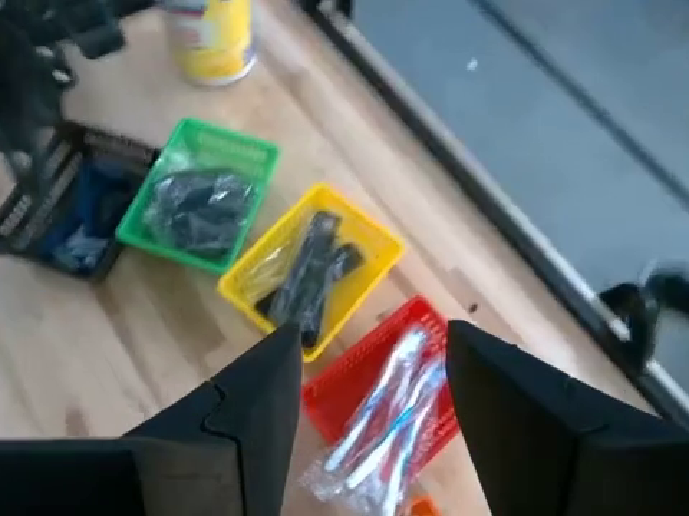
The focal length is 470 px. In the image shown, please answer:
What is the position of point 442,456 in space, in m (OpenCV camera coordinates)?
(0.093, 0.188, 0.442)

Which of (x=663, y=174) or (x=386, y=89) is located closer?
(x=386, y=89)

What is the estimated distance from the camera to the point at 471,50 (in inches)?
73.14

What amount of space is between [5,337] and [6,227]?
10.5cm

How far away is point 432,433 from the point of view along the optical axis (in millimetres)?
407

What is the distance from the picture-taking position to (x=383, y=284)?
504mm

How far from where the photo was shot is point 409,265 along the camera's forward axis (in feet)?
1.69

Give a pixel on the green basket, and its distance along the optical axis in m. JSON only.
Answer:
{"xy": [244, 151], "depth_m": 0.498}

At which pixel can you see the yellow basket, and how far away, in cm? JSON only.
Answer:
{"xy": [362, 228], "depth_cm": 47.9}

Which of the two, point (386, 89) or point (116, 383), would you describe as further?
point (386, 89)

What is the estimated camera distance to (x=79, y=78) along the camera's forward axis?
0.56 metres

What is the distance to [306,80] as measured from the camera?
600 millimetres

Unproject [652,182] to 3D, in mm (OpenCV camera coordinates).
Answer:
(1117, -274, 1701)

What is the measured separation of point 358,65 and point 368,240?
0.27 metres

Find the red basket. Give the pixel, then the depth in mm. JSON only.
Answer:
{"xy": [421, 318], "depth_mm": 453}

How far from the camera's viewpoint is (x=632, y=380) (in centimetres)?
48.7

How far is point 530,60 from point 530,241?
5.390 feet

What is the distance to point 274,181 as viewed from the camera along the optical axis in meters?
0.54

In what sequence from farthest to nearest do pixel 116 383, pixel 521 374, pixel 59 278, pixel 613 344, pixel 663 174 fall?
pixel 663 174 > pixel 613 344 > pixel 59 278 > pixel 116 383 > pixel 521 374

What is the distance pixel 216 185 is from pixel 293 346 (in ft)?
1.37
